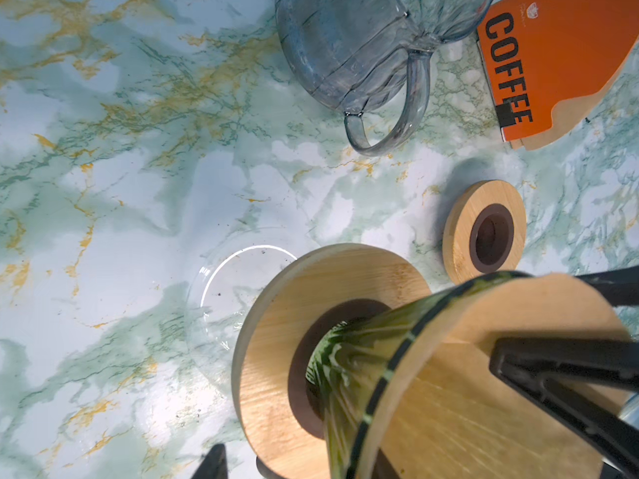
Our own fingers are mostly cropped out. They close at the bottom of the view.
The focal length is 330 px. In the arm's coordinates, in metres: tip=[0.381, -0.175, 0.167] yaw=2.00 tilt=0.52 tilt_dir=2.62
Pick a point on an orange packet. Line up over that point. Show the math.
Orange packet: pixel (559, 73)
Going straight down, the gripper lands at: (250, 399)
Error right in the picture: about 0.275 m
Error up in the picture: about 0.162 m
Picture right, in the arm's axes = (cos(yaw), sin(yaw)) = (cos(2.00), sin(2.00)) = (-0.416, 0.909)
Picture up, in the arm's axes = (-sin(yaw), cos(yaw)) = (-0.909, -0.416)
Move = error right * picture right + error up * picture up = 0.275 * (-0.416, 0.909) + 0.162 * (-0.909, -0.416) = (-0.262, 0.183) m
Goal = tip + move = (0.381, -0.175) + (-0.262, 0.183) = (0.119, 0.008) m
Distance to move = sqrt((-0.262)^2 + 0.183^2) = 0.320 m
Lined up before the move (within 0.02 m)? 0.320 >= 0.02, so no
